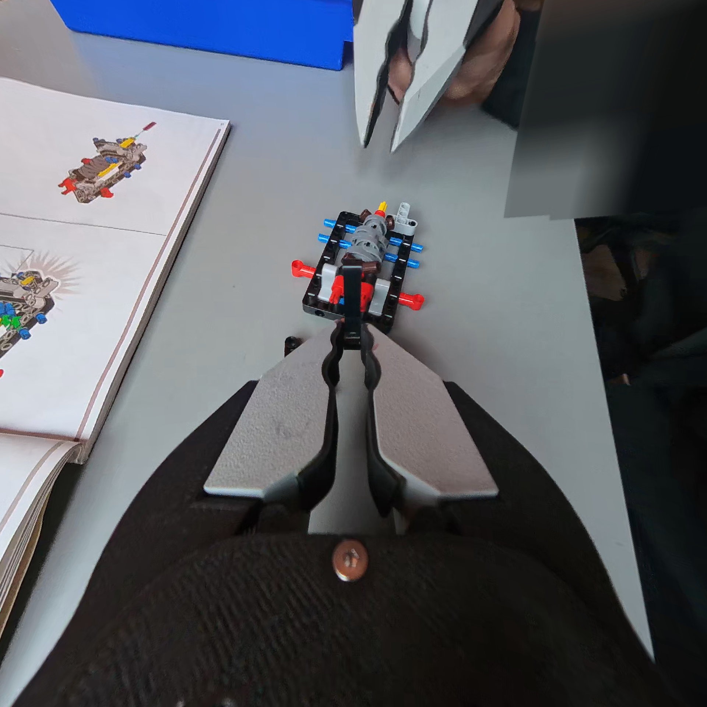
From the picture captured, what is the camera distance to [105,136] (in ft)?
0.745

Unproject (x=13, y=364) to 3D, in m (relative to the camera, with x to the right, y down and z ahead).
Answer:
(-0.174, 0.006, 0.152)

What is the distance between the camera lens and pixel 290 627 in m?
0.043

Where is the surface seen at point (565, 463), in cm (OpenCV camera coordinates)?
(11.7, 6.1, 16.4)

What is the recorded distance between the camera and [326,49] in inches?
11.45

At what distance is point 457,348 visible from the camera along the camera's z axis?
0.187m

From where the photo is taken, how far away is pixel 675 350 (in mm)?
216

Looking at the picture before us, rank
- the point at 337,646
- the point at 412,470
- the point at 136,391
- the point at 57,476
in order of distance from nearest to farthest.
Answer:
the point at 337,646 < the point at 412,470 < the point at 57,476 < the point at 136,391

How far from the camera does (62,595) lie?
0.121 metres

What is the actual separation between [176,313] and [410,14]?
9.51 inches

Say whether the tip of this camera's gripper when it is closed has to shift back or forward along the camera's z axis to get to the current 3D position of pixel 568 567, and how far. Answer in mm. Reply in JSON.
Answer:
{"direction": "back", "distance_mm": 100}

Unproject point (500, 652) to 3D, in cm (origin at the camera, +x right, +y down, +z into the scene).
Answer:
(2.0, 4.1, 4.1)

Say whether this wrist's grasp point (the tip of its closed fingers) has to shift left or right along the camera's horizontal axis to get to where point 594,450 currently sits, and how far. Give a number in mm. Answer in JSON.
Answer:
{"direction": "right", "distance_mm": 137}

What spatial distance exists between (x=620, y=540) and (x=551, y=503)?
0.470 ft

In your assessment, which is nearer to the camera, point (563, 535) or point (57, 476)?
point (563, 535)

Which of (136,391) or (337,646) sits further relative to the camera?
(136,391)

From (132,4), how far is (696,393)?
54.2cm

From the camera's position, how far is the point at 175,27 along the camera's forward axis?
28.1cm

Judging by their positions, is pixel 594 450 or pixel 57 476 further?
pixel 594 450

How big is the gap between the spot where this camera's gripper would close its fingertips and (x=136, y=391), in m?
0.120

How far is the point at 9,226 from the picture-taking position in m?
0.185

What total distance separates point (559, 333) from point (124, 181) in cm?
32.1

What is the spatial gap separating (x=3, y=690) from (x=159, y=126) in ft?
1.089

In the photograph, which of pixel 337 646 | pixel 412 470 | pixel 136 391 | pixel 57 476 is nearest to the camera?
pixel 337 646

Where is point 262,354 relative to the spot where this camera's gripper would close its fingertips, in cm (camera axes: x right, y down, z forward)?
(-5.2, 1.6, 2.0)

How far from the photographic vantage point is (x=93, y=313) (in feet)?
0.549
